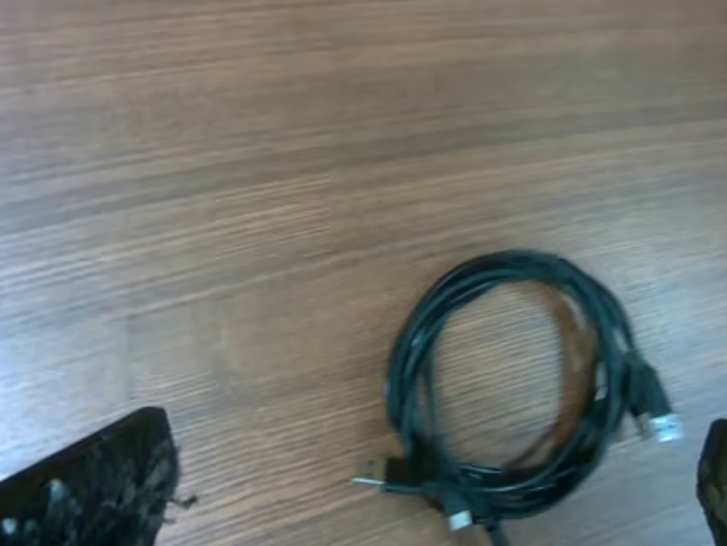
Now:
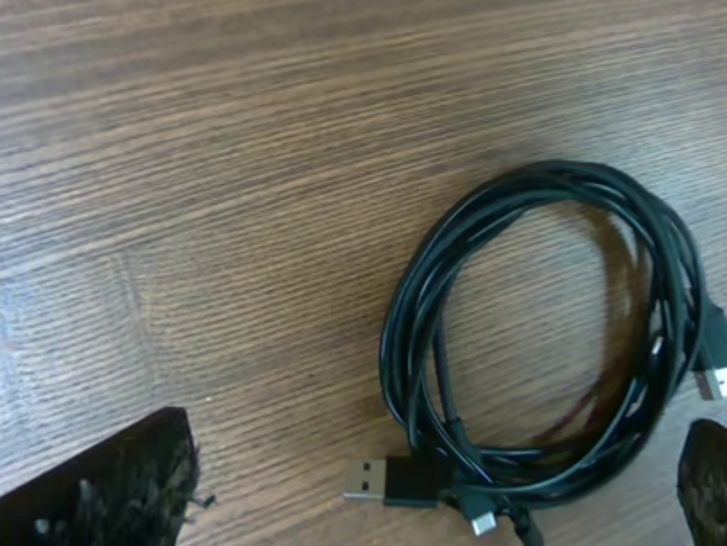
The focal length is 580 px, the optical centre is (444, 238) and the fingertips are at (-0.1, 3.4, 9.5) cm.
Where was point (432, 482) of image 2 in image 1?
[421, 477]
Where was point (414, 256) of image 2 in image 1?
[409, 314]
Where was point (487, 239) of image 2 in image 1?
[464, 303]
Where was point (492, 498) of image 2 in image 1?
[469, 500]
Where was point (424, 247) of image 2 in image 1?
[417, 307]
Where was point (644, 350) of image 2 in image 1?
[590, 398]
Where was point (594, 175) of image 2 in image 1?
[547, 263]
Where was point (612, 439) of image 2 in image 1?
[566, 466]
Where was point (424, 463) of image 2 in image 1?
[415, 465]
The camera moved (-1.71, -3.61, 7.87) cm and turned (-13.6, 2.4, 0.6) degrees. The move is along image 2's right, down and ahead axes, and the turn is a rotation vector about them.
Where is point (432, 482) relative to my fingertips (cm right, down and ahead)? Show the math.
In image 1: (421, 477)
Lens distortion: small
With the camera's turn undone = (421, 477) rotated by (13.6, -2.4, -0.6) degrees = (400, 328)
Parallax in y = 328 - 482 = -154 px
Pixels from centre = 328 - 238 = 90 px
Depth = (focal length * move down - pixels from centre * move ahead) / parallax = (580 * (-3.61) - 90 * 7.87) / (-154) = (-2093.8 - 708.3) / (-154) = -2802.1 / (-154) = 18.2 cm
Right of the camera = (x - centre x) * depth / focal length = (432 - 444) * 18.2 / 580 = -0.4 cm
Down from the camera = (y - centre y) * depth / focal length = (482 - 238) * 18.2 / 580 = 7.7 cm
Offset = (right, down, depth) - fingertips = (-0.4, 7.7, 18.2) - (-0.1, 3.4, 9.5) = (-0.3, 4.3, 8.7) cm
Between the fingers? no
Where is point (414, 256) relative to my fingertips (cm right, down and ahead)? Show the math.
In image 1: (409, 314)
Lens distortion: small
With the camera's turn undone = (409, 314) rotated by (13.6, -2.4, -0.6) degrees = (385, 176)
Parallax in y = 176 - 256 = -80 px
Pixels from centre = 176 - 238 = -62 px
Depth = (focal length * move down - pixels from centre * move ahead) / parallax = (580 * (-3.61) - (-62) * 7.87) / (-80) = (-2093.8 - (-487.94)) / (-80) = -1605.86 / (-80) = 20.1 cm
Right of the camera = (x - centre x) * depth / focal length = (414 - 444) * 20.1 / 580 = -1.0 cm
Down from the camera = (y - centre y) * depth / focal length = (256 - 238) * 20.1 / 580 = 0.6 cm
Offset = (right, down, depth) - fingertips = (-1.0, 0.6, 20.1) - (-0.1, 3.4, 9.5) = (-0.9, -2.8, 10.6) cm
Between the fingers? no
